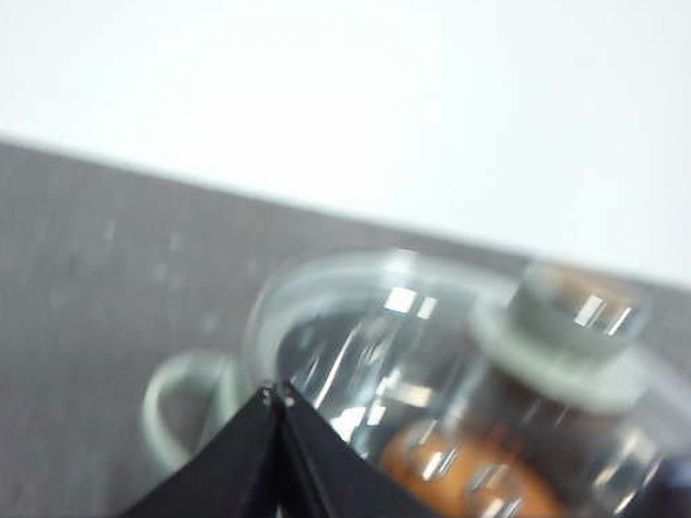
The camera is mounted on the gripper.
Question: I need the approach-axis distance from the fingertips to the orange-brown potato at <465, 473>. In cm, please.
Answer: Estimated 12.3 cm.

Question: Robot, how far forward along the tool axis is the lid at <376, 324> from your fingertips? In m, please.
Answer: I'd say 0.200 m.

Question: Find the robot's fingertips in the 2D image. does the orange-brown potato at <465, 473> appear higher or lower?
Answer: In the 2D image, the orange-brown potato at <465, 473> appears lower than the robot's fingertips.

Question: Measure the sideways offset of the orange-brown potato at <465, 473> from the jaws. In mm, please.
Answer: Roughly 87 mm to the right.

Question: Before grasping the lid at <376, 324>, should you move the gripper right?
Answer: Yes.

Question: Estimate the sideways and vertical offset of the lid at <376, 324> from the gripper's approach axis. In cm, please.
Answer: Go 5.6 cm to the right and 7.4 cm down.

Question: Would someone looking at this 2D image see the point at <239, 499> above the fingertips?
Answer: No.

